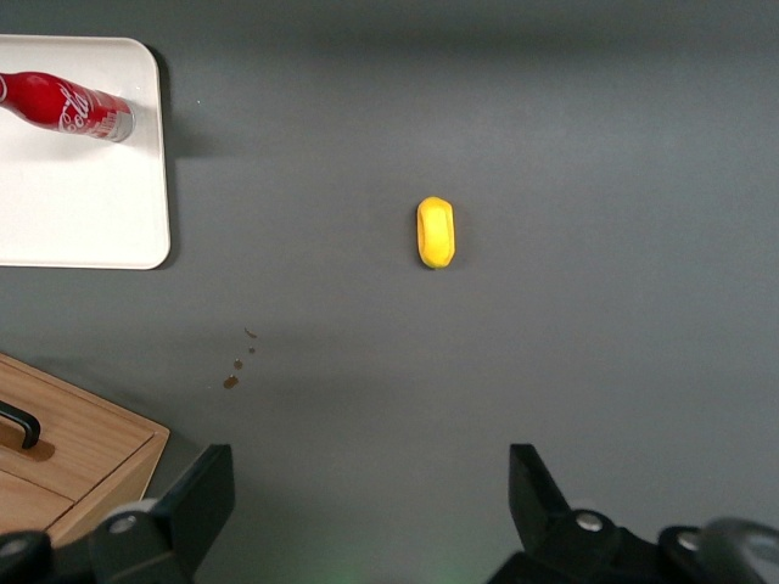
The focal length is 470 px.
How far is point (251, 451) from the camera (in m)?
0.637
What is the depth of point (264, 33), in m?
0.536
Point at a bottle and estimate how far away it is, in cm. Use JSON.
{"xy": [61, 106], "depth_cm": 44.7}
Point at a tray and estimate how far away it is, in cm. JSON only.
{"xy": [85, 207], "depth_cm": 57.3}
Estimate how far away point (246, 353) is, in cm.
61.0
